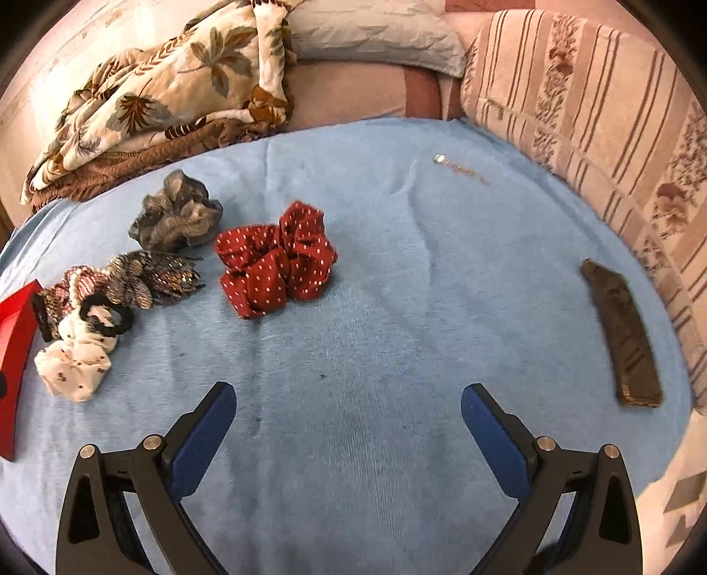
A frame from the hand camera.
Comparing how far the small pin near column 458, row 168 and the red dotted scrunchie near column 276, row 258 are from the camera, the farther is the small pin.
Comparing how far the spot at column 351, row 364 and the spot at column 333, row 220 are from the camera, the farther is the spot at column 333, row 220.
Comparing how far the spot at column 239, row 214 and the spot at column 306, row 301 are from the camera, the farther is the spot at column 239, row 214.
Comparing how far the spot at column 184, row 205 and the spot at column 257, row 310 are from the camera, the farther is the spot at column 184, row 205.
